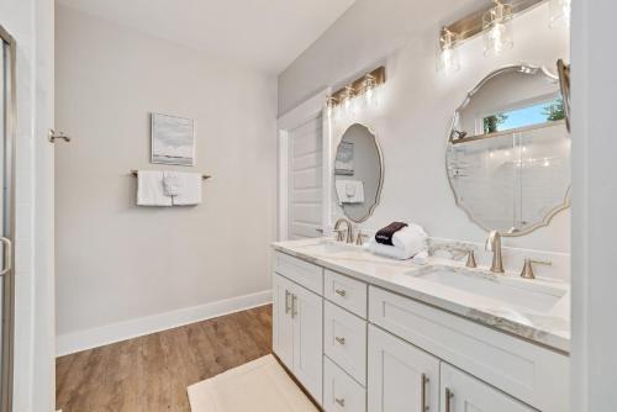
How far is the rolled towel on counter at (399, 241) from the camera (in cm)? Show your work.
Edges: (371, 252), (422, 227)
Physical span ≈ 29.1 cm
Span in pixels = √((422 - 371)² + (252 - 227)²) = 57 px
Focal length ≈ 260 px
Depth = focal length · physical span / span in pixels = 260 · 29.1 / 57 = 132.7 cm
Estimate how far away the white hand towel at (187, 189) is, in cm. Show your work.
Edges: (187, 172), (187, 205)
Physical span ≈ 30.4 cm
Span in pixels = 205 - 172 = 33 px
Depth = focal length · physical span / span in pixels = 260 · 30.4 / 33 = 239.5 cm
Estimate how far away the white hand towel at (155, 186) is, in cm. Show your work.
Edges: (154, 169), (154, 206)
Physical span ≈ 31.1 cm
Span in pixels = 206 - 169 = 37 px
Depth = focal length · physical span / span in pixels = 260 · 31.1 / 37 = 218.5 cm
